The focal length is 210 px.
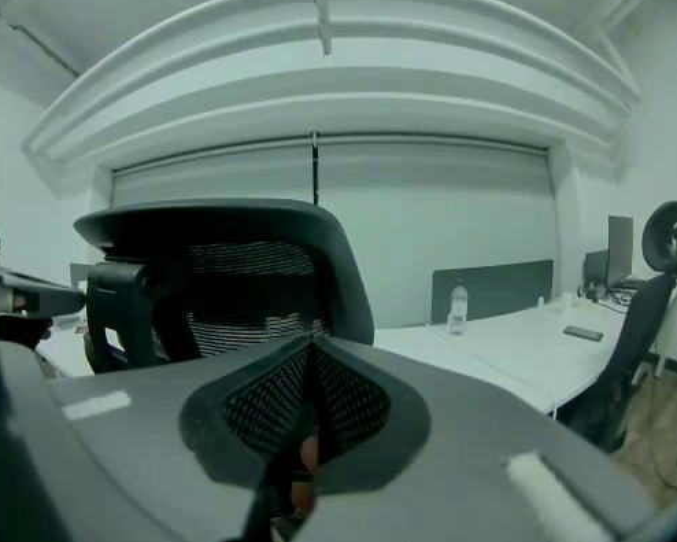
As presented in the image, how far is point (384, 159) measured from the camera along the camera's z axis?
1048mm

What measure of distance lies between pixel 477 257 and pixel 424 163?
2.041 feet

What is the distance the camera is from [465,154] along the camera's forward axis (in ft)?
3.434

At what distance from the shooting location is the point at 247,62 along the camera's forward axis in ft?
2.229

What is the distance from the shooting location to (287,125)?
913mm

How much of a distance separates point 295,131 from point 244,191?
45.4 centimetres

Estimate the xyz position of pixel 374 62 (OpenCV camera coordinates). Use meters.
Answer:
(0.206, -0.981, 0.699)

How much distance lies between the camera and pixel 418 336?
0.816 metres

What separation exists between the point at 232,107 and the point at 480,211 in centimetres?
155.4

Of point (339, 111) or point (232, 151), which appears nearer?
point (339, 111)

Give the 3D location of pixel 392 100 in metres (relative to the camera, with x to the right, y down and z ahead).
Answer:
(0.300, -0.848, 0.836)

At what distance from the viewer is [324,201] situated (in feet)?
3.517

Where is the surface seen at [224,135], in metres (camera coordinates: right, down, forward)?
(-0.643, -0.761, 0.909)

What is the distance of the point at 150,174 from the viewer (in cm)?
101.5

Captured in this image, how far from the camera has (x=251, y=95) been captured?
0.797m

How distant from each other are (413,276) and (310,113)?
1.013 meters

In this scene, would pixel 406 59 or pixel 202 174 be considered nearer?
pixel 406 59

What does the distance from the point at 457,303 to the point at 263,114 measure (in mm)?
1255

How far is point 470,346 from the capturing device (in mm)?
677

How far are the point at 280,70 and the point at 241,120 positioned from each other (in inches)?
12.88
